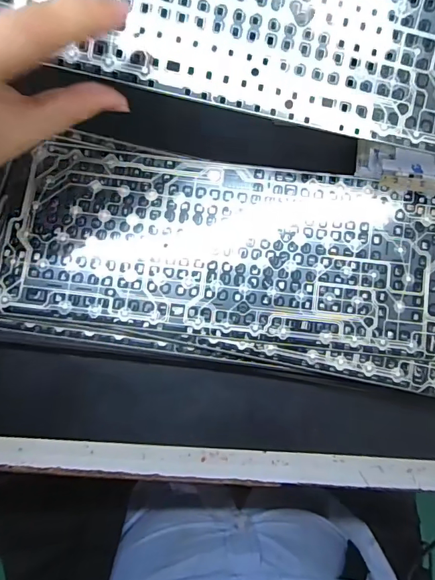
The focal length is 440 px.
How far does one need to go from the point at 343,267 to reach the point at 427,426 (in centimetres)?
13.6

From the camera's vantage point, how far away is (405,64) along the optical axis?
22.8 cm

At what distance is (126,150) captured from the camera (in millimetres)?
308

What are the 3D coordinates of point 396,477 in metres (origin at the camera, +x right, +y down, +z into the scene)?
(0.128, 0.133, 0.312)

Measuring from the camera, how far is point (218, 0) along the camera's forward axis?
0.732 feet

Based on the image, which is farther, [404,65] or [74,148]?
[74,148]

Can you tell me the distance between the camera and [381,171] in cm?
29.3

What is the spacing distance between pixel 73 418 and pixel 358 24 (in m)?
0.30

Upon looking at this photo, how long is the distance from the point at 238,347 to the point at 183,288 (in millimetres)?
53

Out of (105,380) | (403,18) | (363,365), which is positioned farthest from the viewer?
(105,380)

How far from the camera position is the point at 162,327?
0.967 feet

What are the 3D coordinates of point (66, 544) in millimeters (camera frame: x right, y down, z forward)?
(-159, 270, 507)

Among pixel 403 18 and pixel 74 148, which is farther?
pixel 74 148

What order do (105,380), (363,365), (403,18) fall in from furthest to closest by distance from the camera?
1. (105,380)
2. (363,365)
3. (403,18)

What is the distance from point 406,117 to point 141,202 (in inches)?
6.91

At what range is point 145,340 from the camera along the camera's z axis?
29.6cm

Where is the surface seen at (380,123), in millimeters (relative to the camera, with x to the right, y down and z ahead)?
(90, -92, 231)

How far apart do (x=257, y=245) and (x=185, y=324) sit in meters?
0.07

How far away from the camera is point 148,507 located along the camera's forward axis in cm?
48.8

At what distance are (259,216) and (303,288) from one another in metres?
0.06

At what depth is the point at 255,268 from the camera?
0.971 feet

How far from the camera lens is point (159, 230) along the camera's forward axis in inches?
11.86
